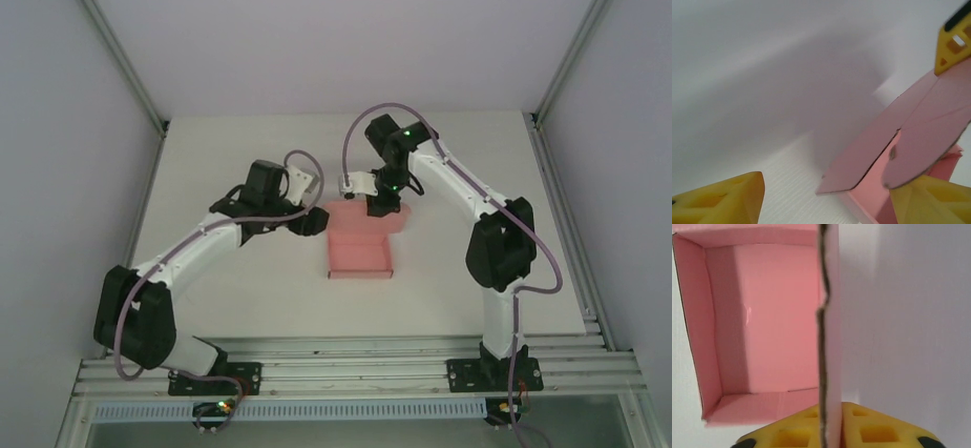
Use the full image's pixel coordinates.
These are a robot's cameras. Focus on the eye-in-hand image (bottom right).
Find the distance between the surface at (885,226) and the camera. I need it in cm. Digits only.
20.3
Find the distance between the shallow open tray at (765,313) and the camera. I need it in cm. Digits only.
20.8
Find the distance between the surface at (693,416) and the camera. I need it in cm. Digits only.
23.9
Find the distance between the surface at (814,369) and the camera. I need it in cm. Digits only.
21.7
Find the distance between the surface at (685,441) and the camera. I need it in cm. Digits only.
24.3
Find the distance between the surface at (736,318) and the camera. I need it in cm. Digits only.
21.0
